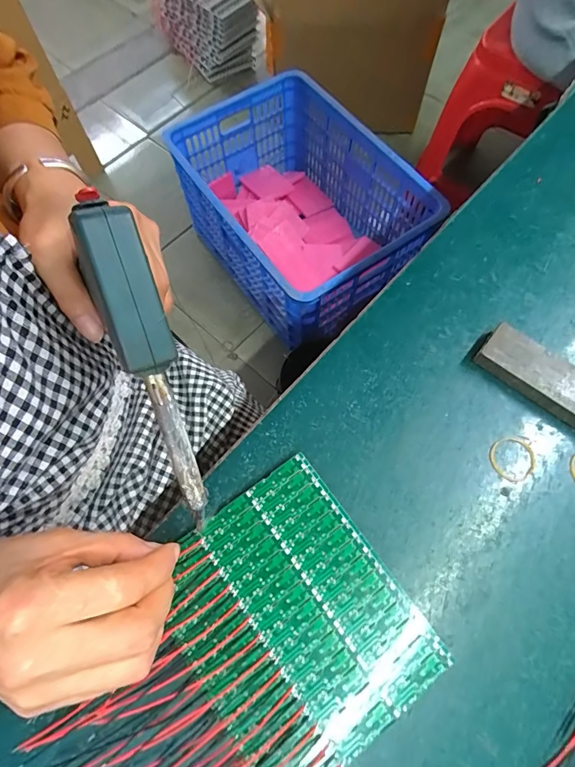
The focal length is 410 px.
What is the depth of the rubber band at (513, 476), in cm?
29.1
